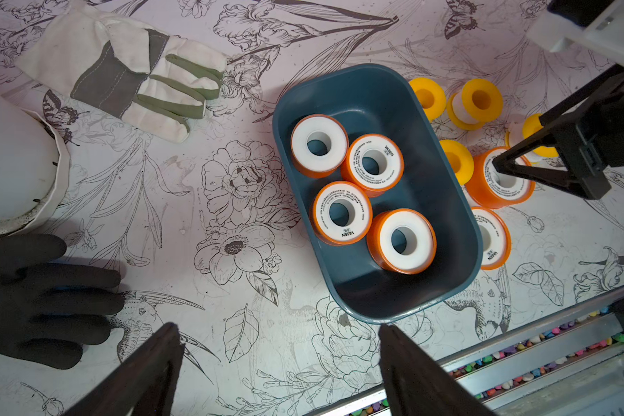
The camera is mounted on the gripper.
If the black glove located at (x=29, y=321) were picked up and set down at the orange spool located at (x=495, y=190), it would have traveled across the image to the right.
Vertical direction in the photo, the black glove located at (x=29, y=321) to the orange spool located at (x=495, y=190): up.
